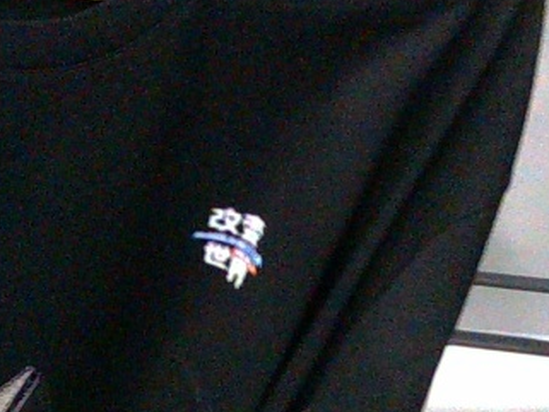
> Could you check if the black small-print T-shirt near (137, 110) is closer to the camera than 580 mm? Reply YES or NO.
YES
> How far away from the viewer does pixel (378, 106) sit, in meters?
0.280 m
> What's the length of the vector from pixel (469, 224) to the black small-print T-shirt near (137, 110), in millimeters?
157 mm
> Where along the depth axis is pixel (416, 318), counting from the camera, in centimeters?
32.8 cm
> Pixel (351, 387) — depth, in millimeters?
338 mm
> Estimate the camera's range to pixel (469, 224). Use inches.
12.4 in
